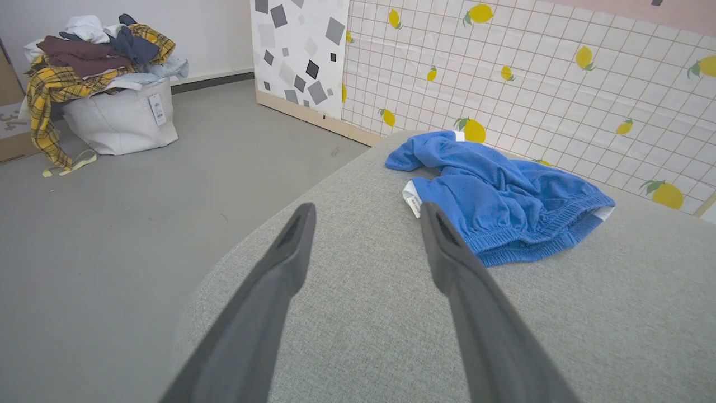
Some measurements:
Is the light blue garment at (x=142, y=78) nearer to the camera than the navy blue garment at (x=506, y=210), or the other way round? the navy blue garment
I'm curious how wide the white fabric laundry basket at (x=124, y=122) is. 8.6 inches
